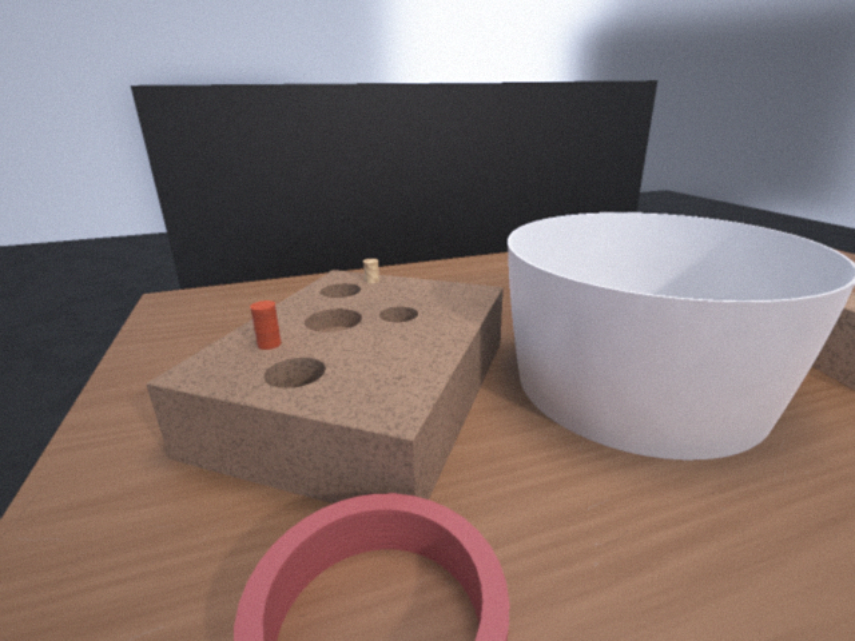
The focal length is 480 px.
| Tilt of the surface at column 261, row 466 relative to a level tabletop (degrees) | 90 |
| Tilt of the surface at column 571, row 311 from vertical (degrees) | 6 |
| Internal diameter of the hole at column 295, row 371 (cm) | 3.3 |
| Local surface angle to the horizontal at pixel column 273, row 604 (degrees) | 90 |
